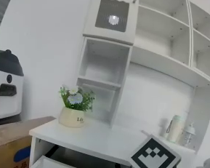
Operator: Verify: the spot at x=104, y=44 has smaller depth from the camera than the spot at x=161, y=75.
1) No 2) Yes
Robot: 2
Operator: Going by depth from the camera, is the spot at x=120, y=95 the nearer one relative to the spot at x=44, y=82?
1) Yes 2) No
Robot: 1
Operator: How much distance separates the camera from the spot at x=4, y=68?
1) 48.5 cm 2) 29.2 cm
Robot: 1
